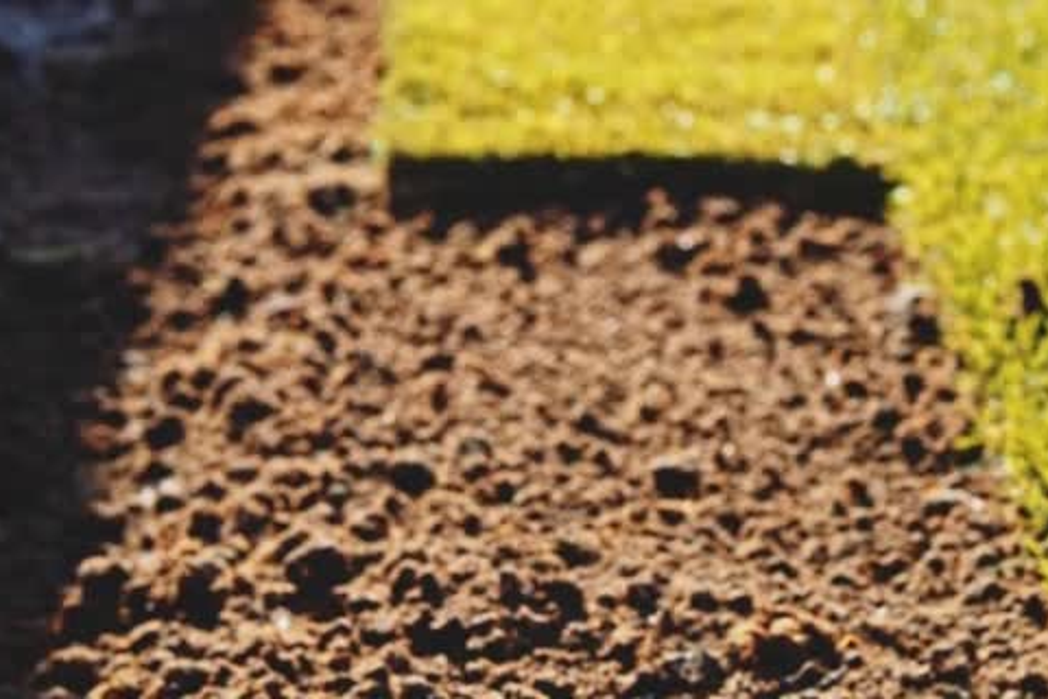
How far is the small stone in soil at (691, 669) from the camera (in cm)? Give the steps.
Opposite edges: (667, 669), (723, 669)
Actual span ≈ 9.2 cm
Span in pixels = 723 − 667 = 56 px
Focal length ≈ 2280 px
Depth = focal length × actual span / span in pixels = 2280 × 9.2 / 56 = 374.6 cm
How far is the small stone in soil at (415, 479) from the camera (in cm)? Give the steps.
Opposite edges: (389, 479), (435, 479)
Actual span ≈ 8.6 cm
Span in pixels = 435 − 389 = 46 px
Depth = focal length × actual span / span in pixels = 2280 × 8.6 / 46 = 426.3 cm
